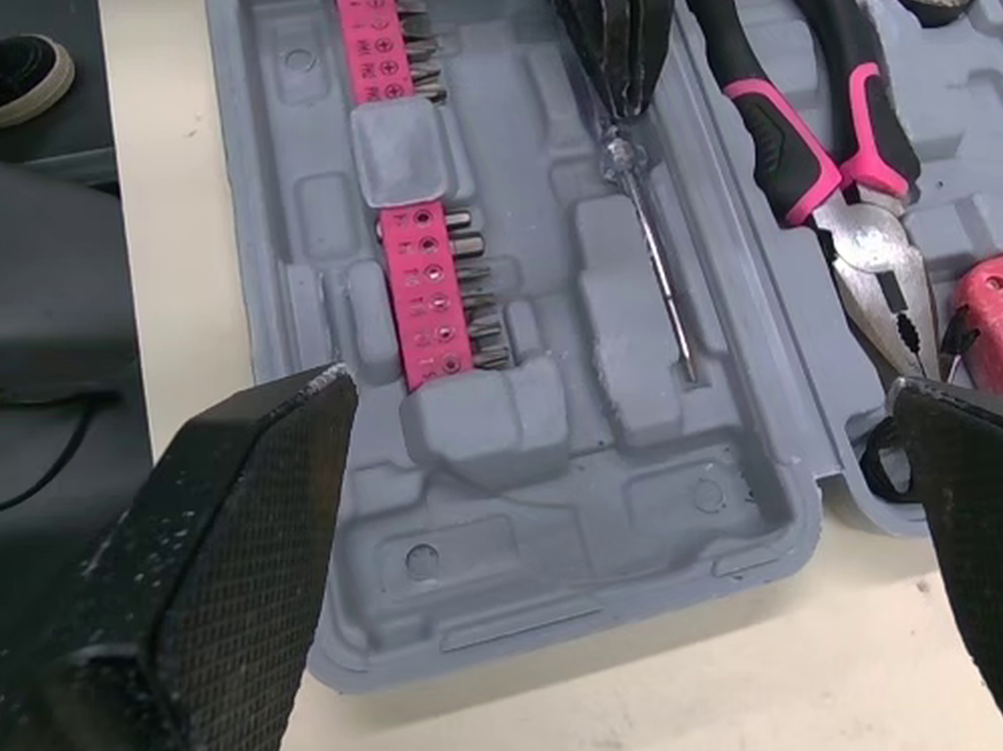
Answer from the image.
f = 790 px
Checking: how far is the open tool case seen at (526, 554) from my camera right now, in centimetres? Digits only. 17.8
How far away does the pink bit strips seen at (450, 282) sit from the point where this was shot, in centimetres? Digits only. 19.3
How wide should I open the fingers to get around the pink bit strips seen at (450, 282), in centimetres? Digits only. 1.6
